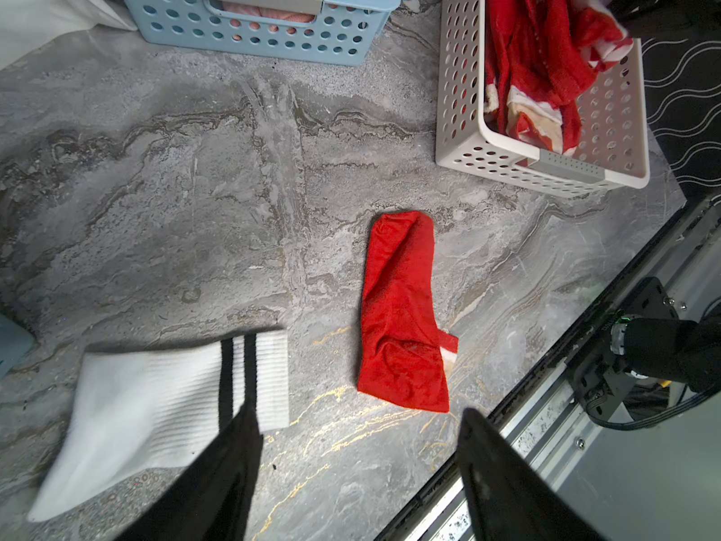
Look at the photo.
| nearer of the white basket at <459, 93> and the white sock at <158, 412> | the white sock |
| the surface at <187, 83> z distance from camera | 25.5 cm |
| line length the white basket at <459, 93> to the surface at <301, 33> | 15.1 cm |
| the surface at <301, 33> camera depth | 24.9 cm |
